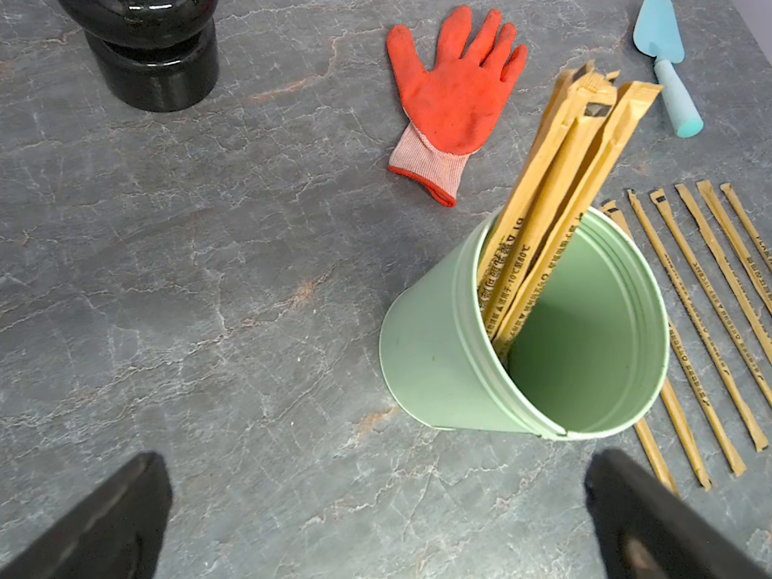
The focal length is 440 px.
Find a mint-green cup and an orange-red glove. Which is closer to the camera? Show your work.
Mint-green cup: at (586, 376), depth ≈ 24.3 cm
Orange-red glove: at (457, 96), depth ≈ 42.1 cm
Comparison: 24.3 < 42.1
Closer to the camera: mint-green cup
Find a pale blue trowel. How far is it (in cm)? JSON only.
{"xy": [655, 34], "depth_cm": 53.1}
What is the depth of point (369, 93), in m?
0.412
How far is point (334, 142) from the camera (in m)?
0.384
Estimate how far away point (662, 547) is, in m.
0.073
